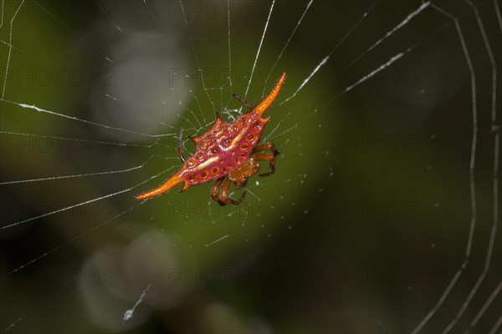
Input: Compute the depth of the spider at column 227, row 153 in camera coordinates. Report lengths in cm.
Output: 5.4 centimetres
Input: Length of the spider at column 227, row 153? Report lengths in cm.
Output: 1.5 centimetres
